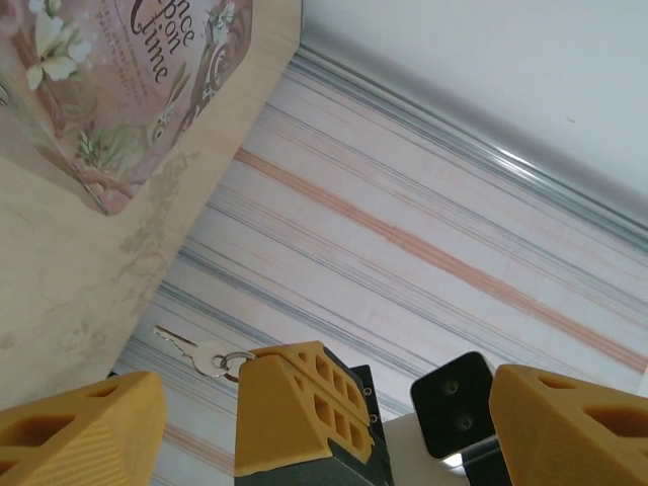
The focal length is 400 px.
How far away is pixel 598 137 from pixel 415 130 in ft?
1.080

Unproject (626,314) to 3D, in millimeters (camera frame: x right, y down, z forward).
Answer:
(640, 154, 816)

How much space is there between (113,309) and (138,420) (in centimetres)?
52.2

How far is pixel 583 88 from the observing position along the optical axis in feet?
2.062

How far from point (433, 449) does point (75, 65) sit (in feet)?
0.738

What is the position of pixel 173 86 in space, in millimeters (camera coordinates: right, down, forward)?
(-88, -93, 237)

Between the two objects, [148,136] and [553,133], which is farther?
[553,133]

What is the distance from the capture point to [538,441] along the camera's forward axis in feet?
0.246

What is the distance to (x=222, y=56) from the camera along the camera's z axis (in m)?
0.276

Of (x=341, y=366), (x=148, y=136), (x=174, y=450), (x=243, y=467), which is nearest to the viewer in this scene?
(x=243, y=467)

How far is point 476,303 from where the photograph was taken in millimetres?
791

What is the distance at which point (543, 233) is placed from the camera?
82.1 cm

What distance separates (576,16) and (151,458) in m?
0.683

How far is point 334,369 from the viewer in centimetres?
17.2

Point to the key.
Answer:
(194,350)

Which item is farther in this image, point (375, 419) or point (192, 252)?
point (192, 252)

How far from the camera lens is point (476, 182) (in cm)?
82.0

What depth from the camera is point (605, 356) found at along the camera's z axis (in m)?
0.800
